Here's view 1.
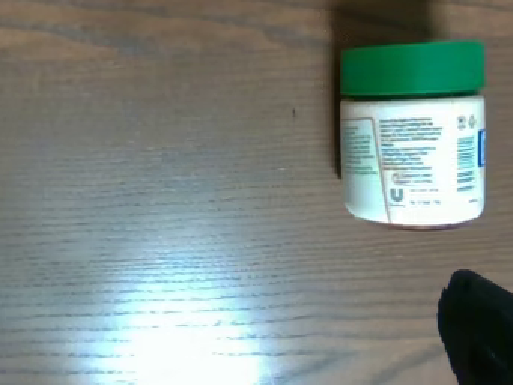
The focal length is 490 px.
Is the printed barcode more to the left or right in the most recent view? right
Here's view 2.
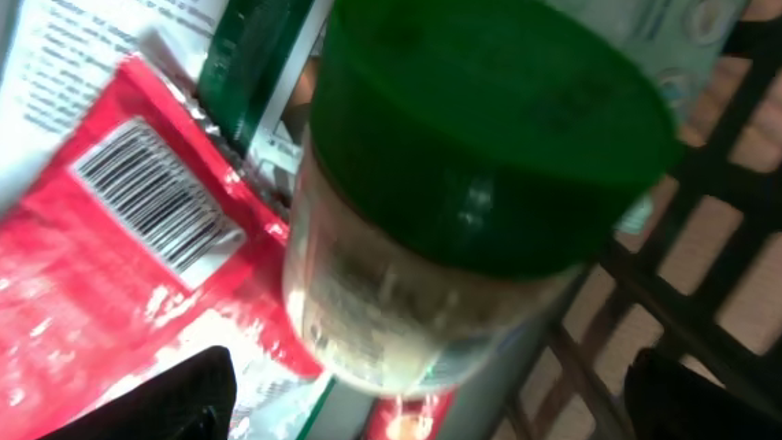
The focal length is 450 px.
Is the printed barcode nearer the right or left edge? left
